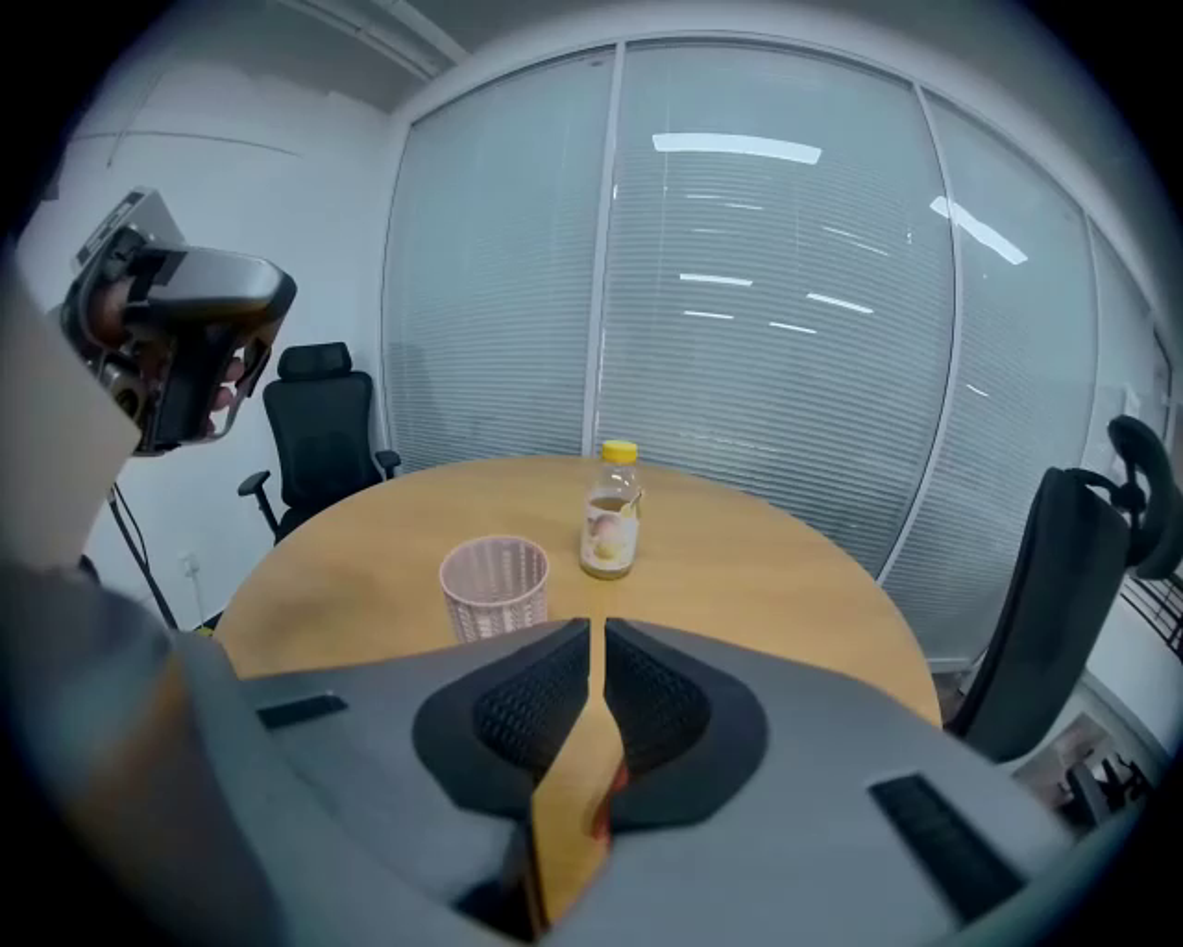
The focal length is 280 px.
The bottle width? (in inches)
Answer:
2.4 inches
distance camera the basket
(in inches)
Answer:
9.9 inches
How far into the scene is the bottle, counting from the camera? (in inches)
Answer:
12.1 inches
